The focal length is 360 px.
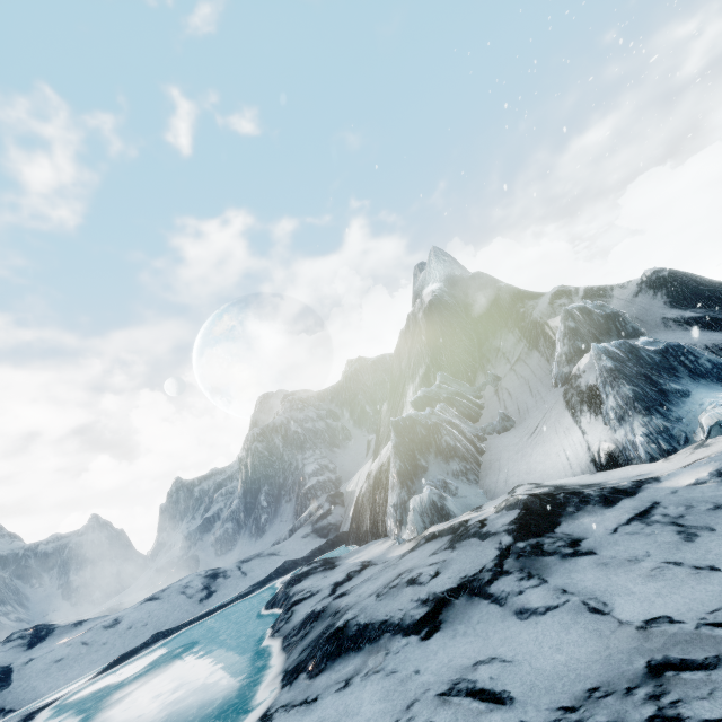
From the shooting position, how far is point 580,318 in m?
27.8

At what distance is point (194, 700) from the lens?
12.5 meters

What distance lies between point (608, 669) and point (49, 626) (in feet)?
145

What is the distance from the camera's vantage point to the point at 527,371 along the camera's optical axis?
33.3 m

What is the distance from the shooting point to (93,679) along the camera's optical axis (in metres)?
21.6

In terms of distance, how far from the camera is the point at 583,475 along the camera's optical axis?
17.5 m

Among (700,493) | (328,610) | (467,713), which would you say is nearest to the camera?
(467,713)

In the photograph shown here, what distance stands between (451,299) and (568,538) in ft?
141

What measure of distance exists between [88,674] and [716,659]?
3474 cm

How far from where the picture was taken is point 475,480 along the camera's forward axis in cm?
2258

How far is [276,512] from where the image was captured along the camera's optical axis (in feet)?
194

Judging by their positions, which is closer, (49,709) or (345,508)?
(49,709)

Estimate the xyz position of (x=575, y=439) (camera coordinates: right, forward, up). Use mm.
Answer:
(11869, 19938, -4330)

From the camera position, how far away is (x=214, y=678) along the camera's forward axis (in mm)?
13820

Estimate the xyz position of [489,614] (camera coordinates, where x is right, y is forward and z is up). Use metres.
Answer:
(2.83, 7.97, -5.59)

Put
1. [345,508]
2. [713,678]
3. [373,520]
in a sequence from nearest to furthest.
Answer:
[713,678] < [373,520] < [345,508]

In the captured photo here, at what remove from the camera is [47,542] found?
78.9 m

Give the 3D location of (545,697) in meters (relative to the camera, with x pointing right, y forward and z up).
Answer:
(2.53, 4.96, -4.62)

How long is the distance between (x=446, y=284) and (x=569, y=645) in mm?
51266

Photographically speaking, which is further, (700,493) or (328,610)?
(328,610)

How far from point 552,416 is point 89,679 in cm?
3287

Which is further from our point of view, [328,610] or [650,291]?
[650,291]

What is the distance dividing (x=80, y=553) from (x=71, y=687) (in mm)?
67525
